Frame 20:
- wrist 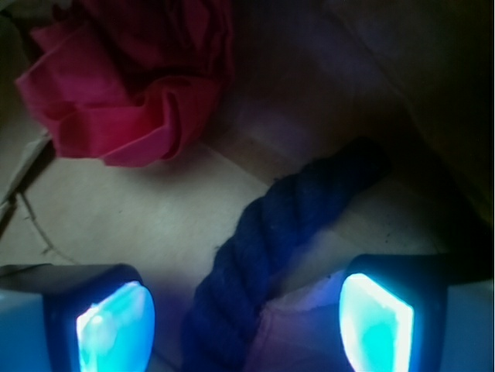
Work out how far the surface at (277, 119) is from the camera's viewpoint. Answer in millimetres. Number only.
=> 85
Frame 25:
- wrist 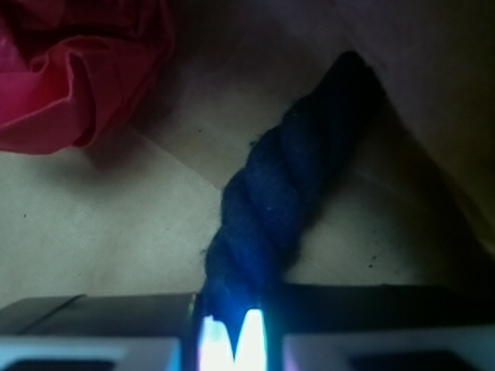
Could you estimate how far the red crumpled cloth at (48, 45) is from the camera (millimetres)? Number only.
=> 58
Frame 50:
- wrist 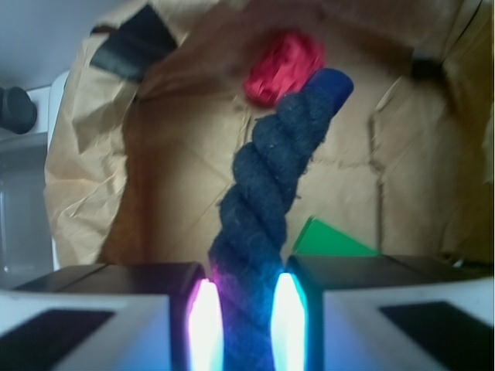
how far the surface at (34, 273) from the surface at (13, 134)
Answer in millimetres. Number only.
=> 173
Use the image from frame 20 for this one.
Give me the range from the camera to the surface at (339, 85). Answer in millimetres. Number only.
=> 83
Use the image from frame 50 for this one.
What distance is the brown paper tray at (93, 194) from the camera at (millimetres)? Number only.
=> 109
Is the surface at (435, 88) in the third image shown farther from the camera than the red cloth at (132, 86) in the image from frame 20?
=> Yes.
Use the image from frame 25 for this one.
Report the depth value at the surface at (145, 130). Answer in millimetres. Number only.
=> 87
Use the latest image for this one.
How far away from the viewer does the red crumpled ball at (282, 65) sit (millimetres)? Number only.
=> 179
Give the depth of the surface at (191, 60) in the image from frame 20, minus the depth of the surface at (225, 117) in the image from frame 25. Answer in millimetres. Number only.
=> -21
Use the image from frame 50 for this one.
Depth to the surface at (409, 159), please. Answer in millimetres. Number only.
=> 196
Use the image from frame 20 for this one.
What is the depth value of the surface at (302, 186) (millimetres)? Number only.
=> 71
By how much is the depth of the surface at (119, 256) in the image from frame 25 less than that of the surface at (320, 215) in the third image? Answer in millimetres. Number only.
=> 118
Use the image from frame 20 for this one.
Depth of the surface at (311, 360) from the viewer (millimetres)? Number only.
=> 76
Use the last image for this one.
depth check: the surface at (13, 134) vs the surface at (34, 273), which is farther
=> surface at (34, 273)
